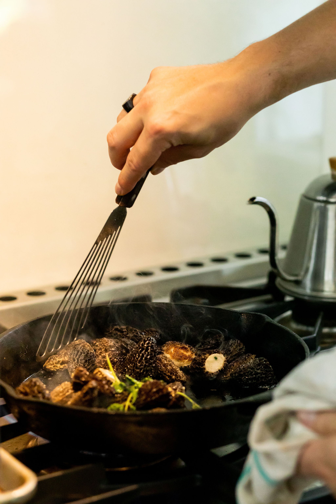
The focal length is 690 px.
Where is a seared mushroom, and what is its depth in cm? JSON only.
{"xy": [72, 357], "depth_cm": 63.9}
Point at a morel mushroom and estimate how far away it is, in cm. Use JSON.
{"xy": [252, 372], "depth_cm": 61.6}
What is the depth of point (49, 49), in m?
0.779
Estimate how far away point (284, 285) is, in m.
0.834
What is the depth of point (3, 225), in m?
0.793
